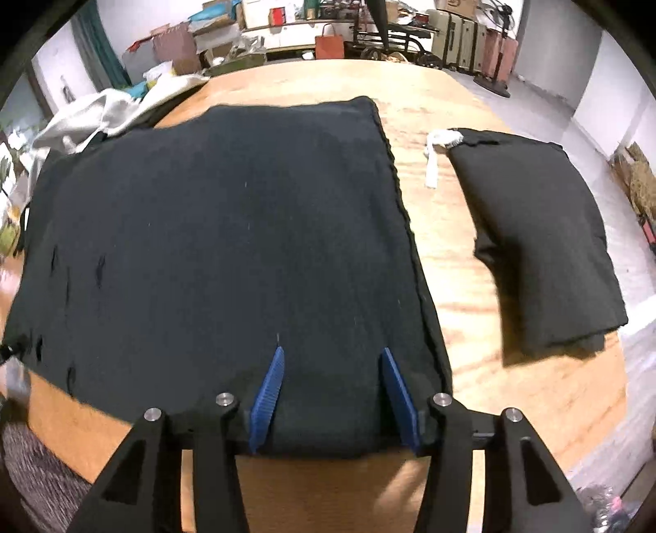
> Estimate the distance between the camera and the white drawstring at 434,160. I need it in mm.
Close to 205 millimeters.
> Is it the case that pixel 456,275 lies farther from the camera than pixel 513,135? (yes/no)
No.
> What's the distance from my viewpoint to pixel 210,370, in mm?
I'd say 125 millimeters.
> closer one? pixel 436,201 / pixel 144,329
pixel 144,329
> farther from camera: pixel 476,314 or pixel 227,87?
Pixel 227,87 is farther.
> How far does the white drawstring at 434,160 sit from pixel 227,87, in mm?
376 millimeters
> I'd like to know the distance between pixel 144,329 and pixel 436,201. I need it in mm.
Just about 237 millimeters.
